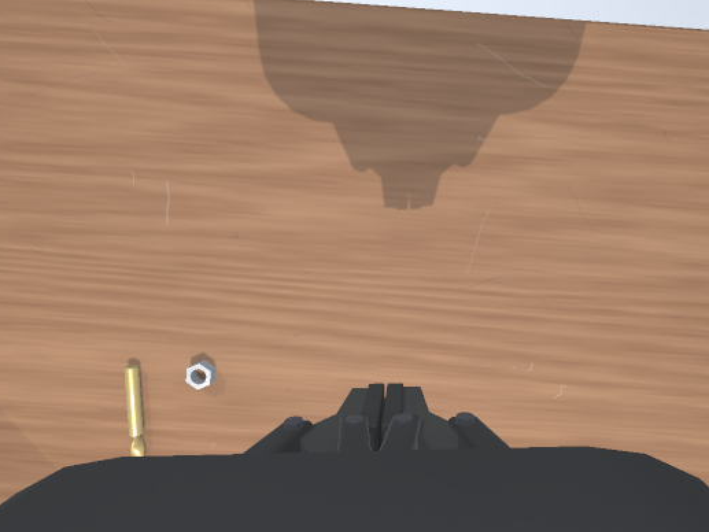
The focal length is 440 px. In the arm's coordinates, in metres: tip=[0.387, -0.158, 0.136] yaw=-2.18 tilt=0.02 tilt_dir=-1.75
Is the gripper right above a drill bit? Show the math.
Drill bit: at (135, 409)
Spot straight below the gripper: (393, 331)
Error right in the image ~ -0.142 m
Error up in the image ~ -0.038 m
Image right, in the arm's axes = (cos(yaw), sin(yaw)) = (cos(-2.18), sin(-2.18)) = (-0.572, -0.820)
Image up, in the arm's axes = (-sin(yaw), cos(yaw)) = (0.820, -0.572)
Move = error right * image right + error up * image up = -0.142 * (-0.572, -0.820) + (-0.038) * (0.820, -0.572) = (0.050, 0.138) m
New position = tip + move = (0.387, -0.158) + (0.050, 0.138) = (0.437, -0.020) m
Length of the move = sqrt(0.050**2 + 0.138**2) = 0.147 m
Lined up (within 0.02 m)? 0.147 >= 0.02, so no
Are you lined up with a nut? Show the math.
Nut: at (194, 377)
Spot straight below the gripper: (393, 331)
Error right in the image ~ -0.109 m
Error up in the image ~ -0.021 m
Image right, in the arm's axes = (cos(yaw), sin(yaw)) = (cos(-2.18), sin(-2.18)) = (-0.572, -0.820)
Image up, in the arm's axes = (-sin(yaw), cos(yaw)) = (0.820, -0.572)
Move = error right * image right + error up * image up = -0.109 * (-0.572, -0.820) + (-0.021) * (0.820, -0.572) = (0.045, 0.101) m
New position = tip + move = (0.387, -0.158) + (0.045, 0.101) = (0.432, -0.057) m
Length of the move = sqrt(0.045**2 + 0.101**2) = 0.111 m
Lined up (within 0.02 m)? 0.111 >= 0.02, so no
